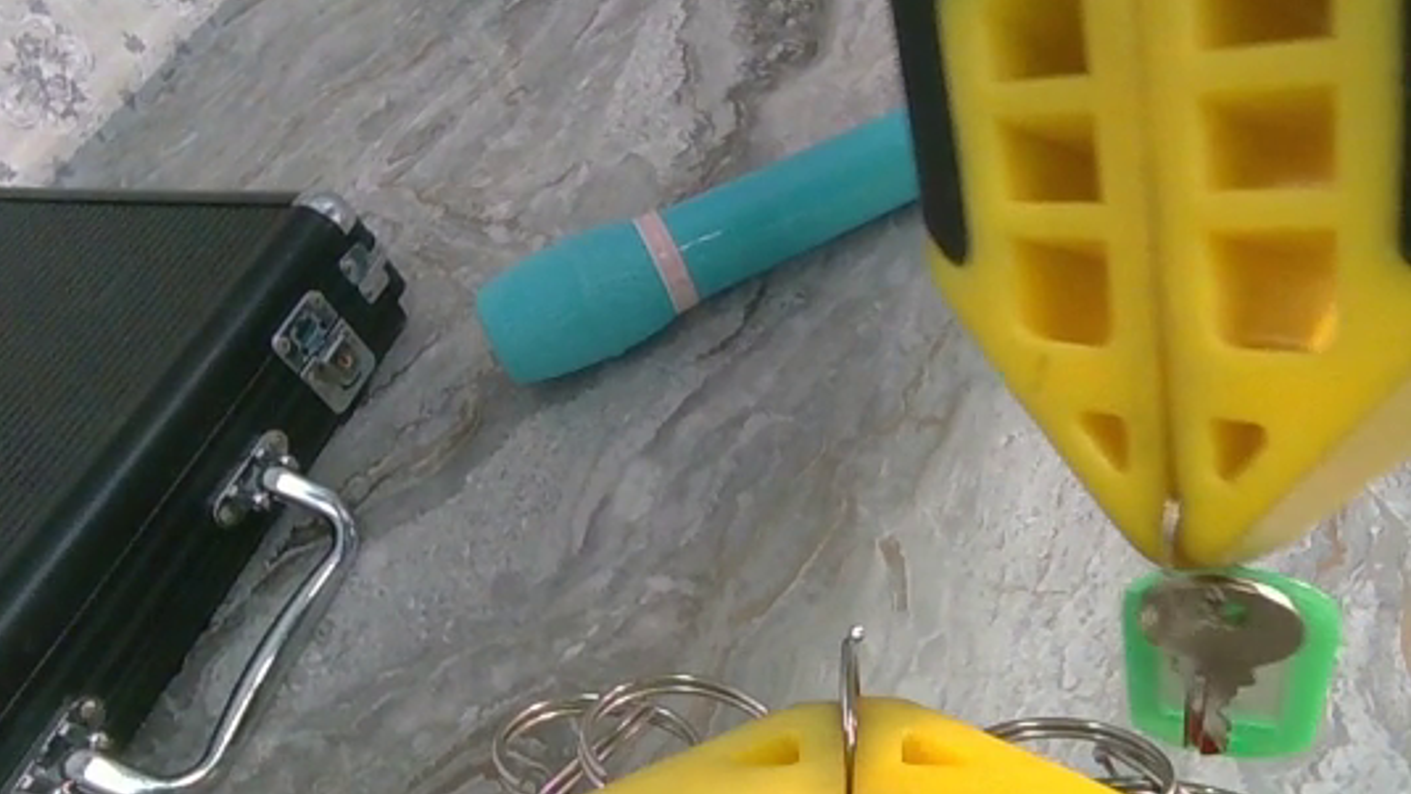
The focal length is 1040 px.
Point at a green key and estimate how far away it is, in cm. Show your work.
Pixel: (1227, 647)
Edges: (1127, 662), (1333, 662)
Span in the image = 1333 - 1127 = 206 px
True span ≈ 2.0 cm
Depth = focal length · true span / span in the image = 1040 · 2.0 / 206 = 10.1 cm
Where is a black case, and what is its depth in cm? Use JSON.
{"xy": [156, 331], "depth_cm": 34.1}
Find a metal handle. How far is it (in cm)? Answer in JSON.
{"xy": [72, 761], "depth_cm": 28.4}
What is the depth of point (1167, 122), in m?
0.083
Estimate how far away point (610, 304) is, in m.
0.348
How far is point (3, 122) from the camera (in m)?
0.557
